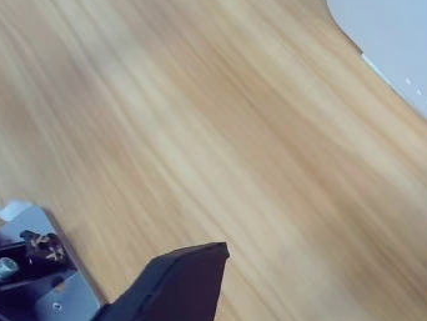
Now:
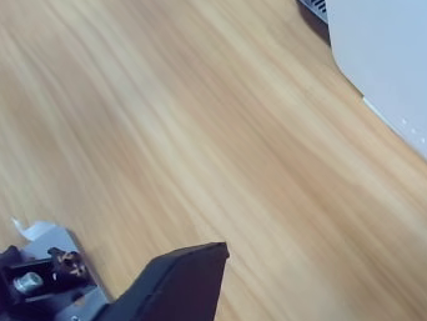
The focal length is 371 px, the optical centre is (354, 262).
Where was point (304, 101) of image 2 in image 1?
[295, 60]
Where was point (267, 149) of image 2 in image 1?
[256, 115]
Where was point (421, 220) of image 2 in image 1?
[426, 194]
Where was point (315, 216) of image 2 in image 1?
[310, 191]
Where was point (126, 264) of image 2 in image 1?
[108, 245]
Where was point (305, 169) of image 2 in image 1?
[298, 138]
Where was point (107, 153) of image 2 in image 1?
[83, 123]
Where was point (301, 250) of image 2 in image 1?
[295, 229]
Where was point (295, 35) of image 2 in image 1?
out of view
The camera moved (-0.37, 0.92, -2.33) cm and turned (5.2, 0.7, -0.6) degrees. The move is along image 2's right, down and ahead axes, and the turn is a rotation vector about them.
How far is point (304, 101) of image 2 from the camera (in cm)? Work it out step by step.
Same point in image 1: (295, 60)
Lens distortion: small
Corrected for the turn = (295, 60) rotated by (-5.2, -0.7, 0.6) degrees = (295, 101)
Shift in x = 295 - 304 = -9 px, too small to triangulate
Estimated depth ≈ 33.7 cm
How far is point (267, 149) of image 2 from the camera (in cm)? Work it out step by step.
Same point in image 1: (256, 115)
Lens distortion: small
Corrected for the turn = (256, 115) rotated by (-5.2, -0.7, 0.6) degrees = (256, 151)
Shift in x = 256 - 267 = -11 px
Pixels from centre = 256 - 354 = -98 px
Depth = (focal length × move right - pixels from centre × move ahead) / shift = (371 × (-0.37) - (-98) × (-2.33)) / (-11) = (-137.27 - 228.34) / (-11) = -365.61 / (-11) = 33.2 cm
